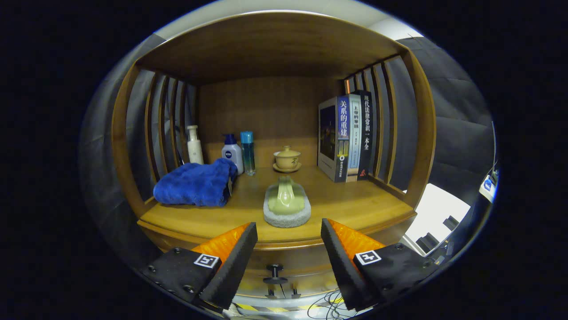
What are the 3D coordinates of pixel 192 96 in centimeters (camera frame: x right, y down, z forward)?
(-34.2, -28.7, 38.0)

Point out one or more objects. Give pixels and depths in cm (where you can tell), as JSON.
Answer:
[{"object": "blue towel", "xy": [195, 184], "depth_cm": 23.1}, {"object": "drawer knob", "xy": [274, 269]}, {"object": "lidded cup", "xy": [287, 159], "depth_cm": 41.9}, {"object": "table", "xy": [355, 204], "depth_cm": 25.2}]

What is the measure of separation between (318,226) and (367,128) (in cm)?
29.6

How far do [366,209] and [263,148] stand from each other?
388 mm

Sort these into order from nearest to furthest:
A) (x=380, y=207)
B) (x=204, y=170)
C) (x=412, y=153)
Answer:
(x=380, y=207), (x=204, y=170), (x=412, y=153)

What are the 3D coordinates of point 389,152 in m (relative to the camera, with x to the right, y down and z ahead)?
(0.236, -0.036, 0.276)

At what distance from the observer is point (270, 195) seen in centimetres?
24.6

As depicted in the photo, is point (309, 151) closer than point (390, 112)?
No

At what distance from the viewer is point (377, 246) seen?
7.5 cm

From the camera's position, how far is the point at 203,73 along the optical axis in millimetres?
295

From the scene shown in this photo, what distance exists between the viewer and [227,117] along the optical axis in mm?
451

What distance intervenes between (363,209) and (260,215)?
0.614 ft

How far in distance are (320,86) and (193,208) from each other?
568mm

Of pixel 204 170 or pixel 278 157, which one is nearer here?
pixel 204 170

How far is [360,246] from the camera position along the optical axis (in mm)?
81

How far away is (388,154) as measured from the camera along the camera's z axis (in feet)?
0.926

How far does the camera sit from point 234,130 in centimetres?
46.9

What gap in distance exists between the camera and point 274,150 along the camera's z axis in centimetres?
50.4
